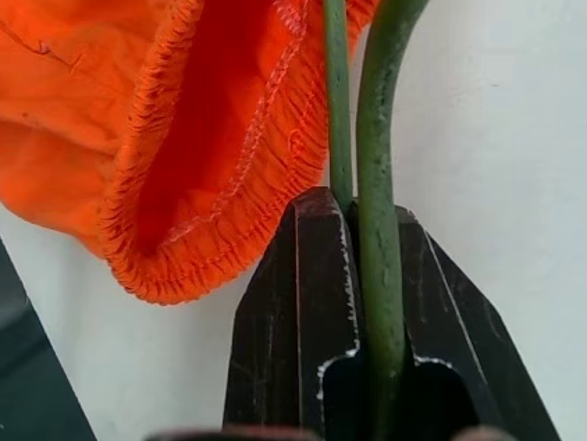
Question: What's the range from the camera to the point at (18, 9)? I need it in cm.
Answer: Roughly 17.8 centimeters from the viewpoint.

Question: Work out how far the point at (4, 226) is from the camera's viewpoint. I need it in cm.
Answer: Around 20.9 centimeters.

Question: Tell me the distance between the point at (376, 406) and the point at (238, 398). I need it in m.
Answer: Around 0.016 meters.

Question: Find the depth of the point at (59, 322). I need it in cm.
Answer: 22.9 centimeters from the camera.

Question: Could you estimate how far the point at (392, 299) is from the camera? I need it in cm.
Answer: That's 6.4 centimeters.

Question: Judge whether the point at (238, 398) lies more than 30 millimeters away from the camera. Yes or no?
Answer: yes

